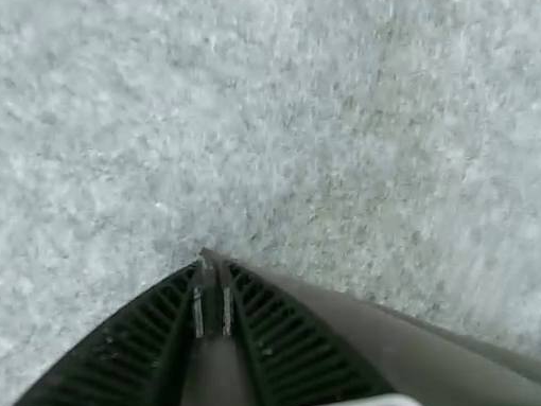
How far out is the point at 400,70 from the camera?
157 millimetres

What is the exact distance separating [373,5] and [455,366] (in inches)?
4.57

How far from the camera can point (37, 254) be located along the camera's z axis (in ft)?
0.409

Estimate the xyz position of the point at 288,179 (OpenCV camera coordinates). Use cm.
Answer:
(0.5, -0.7, 14.7)

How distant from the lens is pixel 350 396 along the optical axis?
0.274ft

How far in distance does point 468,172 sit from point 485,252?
29 millimetres

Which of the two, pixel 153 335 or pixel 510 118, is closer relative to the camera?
pixel 153 335

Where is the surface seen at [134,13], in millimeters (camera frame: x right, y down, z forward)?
(-37, -51, 127)

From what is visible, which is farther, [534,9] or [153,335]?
[534,9]

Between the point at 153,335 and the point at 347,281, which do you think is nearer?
the point at 153,335

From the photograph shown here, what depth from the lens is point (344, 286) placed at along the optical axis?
156mm

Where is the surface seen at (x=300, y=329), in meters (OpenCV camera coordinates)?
(0.006, 0.026, 0.100)

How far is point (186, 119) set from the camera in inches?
5.29

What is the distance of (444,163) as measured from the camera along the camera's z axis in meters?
0.165

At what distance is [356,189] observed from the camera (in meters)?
0.155

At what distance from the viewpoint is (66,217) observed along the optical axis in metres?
0.126

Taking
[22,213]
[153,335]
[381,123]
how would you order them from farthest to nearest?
[381,123] > [22,213] > [153,335]

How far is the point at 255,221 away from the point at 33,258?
62mm

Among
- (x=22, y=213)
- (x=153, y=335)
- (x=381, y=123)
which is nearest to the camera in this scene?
(x=153, y=335)

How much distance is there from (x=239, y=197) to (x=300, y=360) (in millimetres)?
61

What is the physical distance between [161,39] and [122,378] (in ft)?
0.290

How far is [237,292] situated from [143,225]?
0.036 meters

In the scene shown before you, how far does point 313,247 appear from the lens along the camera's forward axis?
0.152 m
